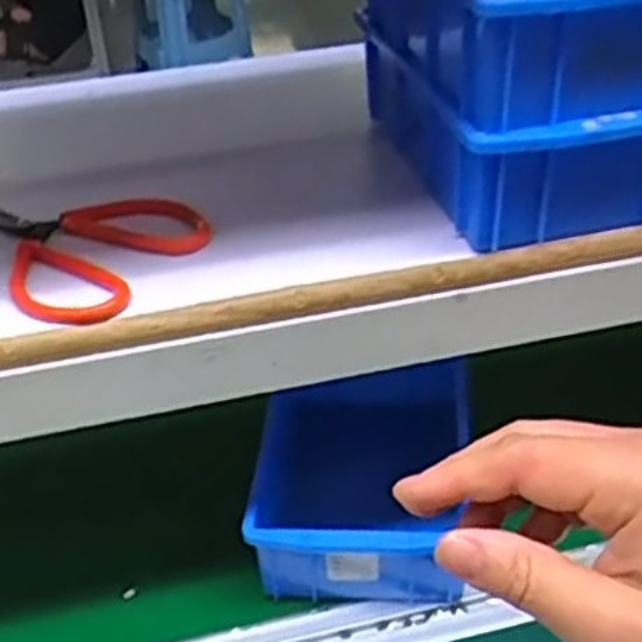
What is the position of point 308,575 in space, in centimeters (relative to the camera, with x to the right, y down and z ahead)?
(-0.7, 15.1, 55.8)

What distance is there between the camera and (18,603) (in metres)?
0.855

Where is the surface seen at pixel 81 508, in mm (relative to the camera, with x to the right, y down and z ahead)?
(-209, 164, 825)

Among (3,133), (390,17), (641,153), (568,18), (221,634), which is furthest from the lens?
(3,133)

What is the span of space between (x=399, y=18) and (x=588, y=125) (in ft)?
0.420

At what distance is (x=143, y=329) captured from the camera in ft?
1.371

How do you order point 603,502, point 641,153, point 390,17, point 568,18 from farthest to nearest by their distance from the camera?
point 390,17 → point 641,153 → point 568,18 → point 603,502

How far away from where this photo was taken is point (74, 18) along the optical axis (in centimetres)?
262.9

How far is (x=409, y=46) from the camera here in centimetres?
47.6

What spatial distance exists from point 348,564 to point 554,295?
19.6 cm

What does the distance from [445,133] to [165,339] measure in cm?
16.0

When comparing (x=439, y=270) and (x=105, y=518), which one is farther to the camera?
(x=105, y=518)

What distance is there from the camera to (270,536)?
1.733 feet

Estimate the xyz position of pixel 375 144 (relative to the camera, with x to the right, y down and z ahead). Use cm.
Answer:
(3.3, -10.6, 56.5)

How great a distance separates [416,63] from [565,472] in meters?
0.257

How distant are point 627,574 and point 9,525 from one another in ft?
2.206

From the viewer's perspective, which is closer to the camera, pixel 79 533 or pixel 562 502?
pixel 562 502

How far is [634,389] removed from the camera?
0.649 meters

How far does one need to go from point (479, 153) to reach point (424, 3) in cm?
8.6

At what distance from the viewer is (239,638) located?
0.543 metres

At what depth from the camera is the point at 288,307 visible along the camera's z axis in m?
0.434

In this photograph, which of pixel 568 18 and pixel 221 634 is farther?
pixel 221 634

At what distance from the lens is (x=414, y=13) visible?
457 millimetres
